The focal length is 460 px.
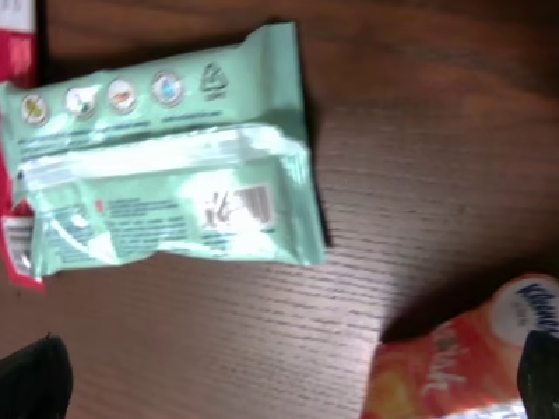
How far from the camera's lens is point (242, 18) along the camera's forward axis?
0.534 ft

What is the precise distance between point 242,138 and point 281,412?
0.420 feet

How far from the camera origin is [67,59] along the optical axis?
0.193 meters

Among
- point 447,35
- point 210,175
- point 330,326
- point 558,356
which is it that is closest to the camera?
point 558,356

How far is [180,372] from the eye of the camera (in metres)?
0.220

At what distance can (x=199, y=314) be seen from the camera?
20.7 centimetres

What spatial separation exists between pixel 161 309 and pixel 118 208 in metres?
0.059

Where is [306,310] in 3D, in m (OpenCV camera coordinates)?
(0.011, 0.042, 0.187)

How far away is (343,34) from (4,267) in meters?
0.211

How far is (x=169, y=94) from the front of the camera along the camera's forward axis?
0.526 feet

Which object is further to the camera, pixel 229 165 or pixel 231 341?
pixel 231 341

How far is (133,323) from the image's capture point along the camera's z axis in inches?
8.73

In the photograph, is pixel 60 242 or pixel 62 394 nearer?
pixel 62 394

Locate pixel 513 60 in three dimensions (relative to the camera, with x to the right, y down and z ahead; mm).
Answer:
(72, -46, 138)

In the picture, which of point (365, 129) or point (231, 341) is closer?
point (365, 129)

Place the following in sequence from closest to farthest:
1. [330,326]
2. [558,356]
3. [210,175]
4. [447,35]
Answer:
[558,356]
[447,35]
[210,175]
[330,326]

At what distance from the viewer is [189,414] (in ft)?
0.742

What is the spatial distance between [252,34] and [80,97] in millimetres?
69

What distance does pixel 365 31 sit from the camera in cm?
15.0

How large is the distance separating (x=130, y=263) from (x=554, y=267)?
173 mm

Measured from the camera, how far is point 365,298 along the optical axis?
177mm

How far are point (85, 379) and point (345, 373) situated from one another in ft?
0.478

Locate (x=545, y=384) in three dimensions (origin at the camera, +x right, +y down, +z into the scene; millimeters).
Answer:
(51, 33, 85)
